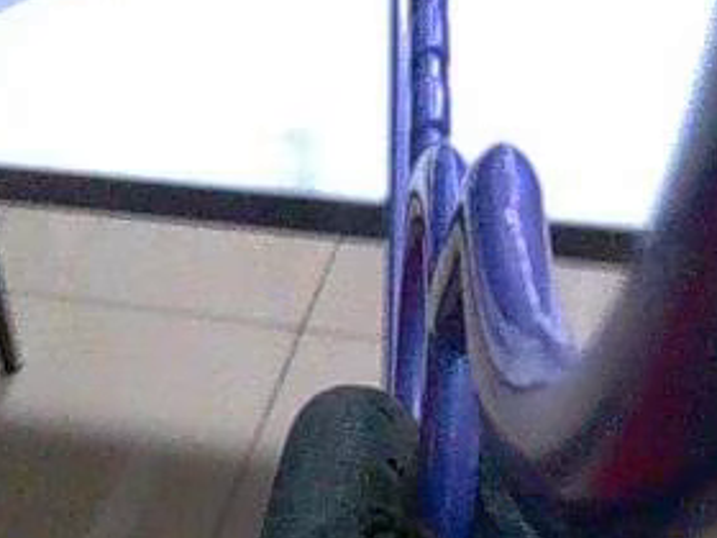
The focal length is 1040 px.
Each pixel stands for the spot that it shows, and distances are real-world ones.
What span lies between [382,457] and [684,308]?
0.096ft

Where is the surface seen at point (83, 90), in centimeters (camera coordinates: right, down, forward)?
(-9.5, -6.1, 36.2)

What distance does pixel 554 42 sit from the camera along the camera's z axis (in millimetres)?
399

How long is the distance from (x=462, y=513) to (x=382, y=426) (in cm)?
1.3

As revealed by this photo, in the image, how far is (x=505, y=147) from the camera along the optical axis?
0.085 meters

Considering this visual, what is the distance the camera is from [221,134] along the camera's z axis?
13.31 inches

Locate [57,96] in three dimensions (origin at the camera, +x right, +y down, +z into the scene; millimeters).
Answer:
(-103, -58, 359)

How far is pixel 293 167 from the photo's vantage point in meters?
0.320

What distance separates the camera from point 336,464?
3.07 inches

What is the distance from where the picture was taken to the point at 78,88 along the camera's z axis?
1.188 feet

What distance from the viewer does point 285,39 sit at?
1.296 ft

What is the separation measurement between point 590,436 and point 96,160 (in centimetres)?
28.5

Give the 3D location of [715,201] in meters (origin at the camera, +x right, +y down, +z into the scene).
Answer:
(0.020, -0.004, 0.059)

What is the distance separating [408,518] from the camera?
0.236 feet

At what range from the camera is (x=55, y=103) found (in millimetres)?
354
